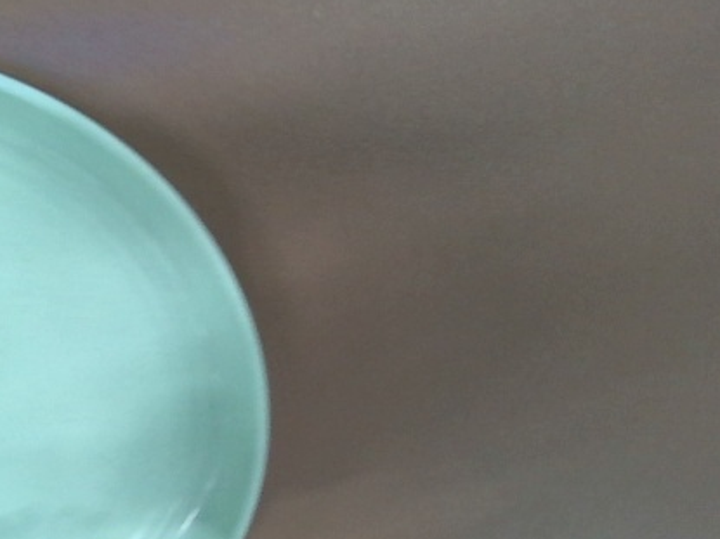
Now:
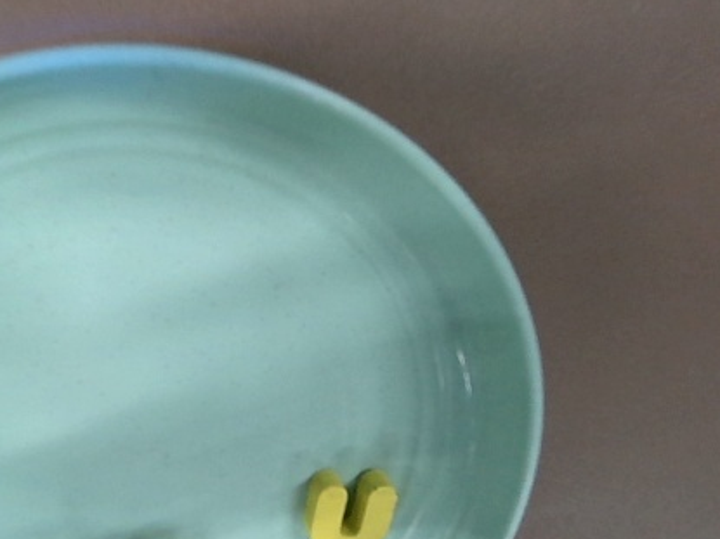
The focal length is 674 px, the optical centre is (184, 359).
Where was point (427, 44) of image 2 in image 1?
[131, 43]
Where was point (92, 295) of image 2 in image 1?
out of view
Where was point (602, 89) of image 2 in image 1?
[300, 82]
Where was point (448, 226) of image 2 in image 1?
[145, 198]
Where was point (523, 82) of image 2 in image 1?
[225, 76]
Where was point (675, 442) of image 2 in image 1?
[433, 406]
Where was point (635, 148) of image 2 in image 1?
[340, 134]
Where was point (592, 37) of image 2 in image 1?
[281, 37]
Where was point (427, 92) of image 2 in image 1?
[139, 86]
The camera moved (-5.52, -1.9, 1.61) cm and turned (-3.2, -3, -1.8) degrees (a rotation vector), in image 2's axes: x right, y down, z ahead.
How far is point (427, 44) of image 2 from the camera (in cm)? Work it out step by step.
In image 1: (131, 43)
Lens distortion: small
Without the rotation = (131, 43) rotated by (3.2, 3, 1.8) degrees = (176, -4)
Shift in x = 176 − 427 = -251 px
Pixels from centre = 176 − 184 = -8 px
Depth = (focal length × move right − pixels from centre × move ahead) / shift = (674 × (-5.52) − (-8) × 1.61) / (-251) = (-3720.48 − (-12.88)) / (-251) = -3707.6 / (-251) = 14.8 cm
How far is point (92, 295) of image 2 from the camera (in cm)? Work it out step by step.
In image 1: out of view, so can't triangulate
Depth by eye ≈ 15.8 cm
